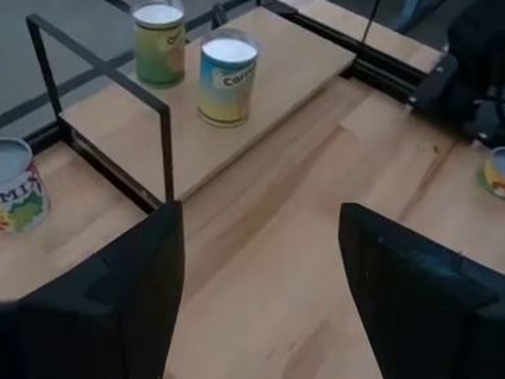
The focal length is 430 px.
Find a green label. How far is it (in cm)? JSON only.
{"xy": [159, 41], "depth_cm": 52.9}
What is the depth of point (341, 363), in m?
0.40
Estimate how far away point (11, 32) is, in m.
2.19
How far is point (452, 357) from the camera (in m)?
0.06
